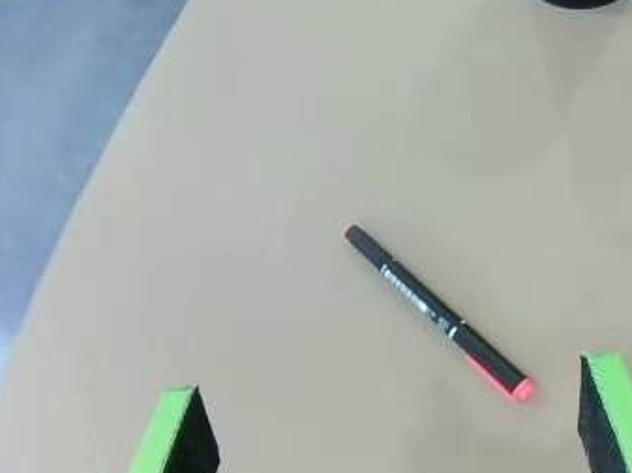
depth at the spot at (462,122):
36.7 centimeters.
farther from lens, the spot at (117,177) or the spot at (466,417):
The spot at (117,177).
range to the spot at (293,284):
39.7 centimeters.
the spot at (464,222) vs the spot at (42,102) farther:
The spot at (42,102).
